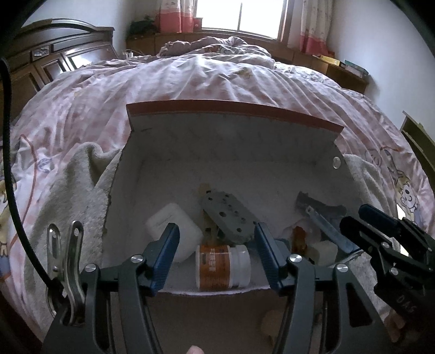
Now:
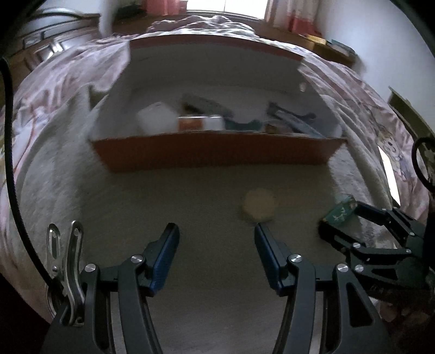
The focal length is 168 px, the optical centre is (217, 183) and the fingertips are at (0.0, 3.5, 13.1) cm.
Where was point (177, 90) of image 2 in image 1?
[192, 171]
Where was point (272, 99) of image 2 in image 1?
[300, 179]
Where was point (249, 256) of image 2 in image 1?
out of view
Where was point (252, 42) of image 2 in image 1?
[279, 110]
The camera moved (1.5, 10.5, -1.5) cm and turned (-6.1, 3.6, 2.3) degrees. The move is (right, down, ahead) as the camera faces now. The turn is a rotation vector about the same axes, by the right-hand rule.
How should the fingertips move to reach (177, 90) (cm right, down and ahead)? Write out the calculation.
Same point in image 1: (192, 171)
Lens distortion: too large to triangulate
Estimated depth ≈ 22.4 cm
Right of the camera ≈ -6.1 cm
Down from the camera ≈ -14.2 cm
From the fingertips = (right, down, depth) − fingertips = (-6.1, -14.2, 22.4) − (0.0, 3.5, 13.1) = (-6.1, -17.7, 9.3) cm
If I closed now, would that point be between the fingertips? no
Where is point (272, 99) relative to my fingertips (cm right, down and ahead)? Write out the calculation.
Same point in image 1: (300, 179)
Lens distortion: too large to triangulate
Estimated depth ≈ 24.7 cm
Right of the camera ≈ 9.3 cm
Down from the camera ≈ -14.2 cm
From the fingertips = (right, down, depth) − fingertips = (9.3, -14.2, 24.7) − (0.0, 3.5, 13.1) = (9.3, -17.7, 11.6) cm
If I closed now, would that point be between the fingertips? no
